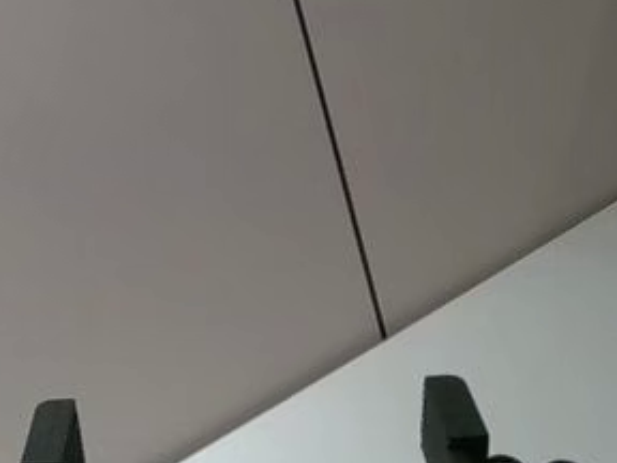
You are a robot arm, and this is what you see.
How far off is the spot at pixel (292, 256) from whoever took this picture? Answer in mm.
Roughly 575mm
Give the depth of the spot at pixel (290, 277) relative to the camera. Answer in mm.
Roughly 578mm
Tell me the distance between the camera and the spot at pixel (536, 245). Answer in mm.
Roughly 701mm
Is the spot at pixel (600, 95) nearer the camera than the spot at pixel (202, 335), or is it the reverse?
The spot at pixel (202, 335)
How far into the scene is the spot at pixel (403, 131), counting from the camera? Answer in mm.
Roughly 600mm
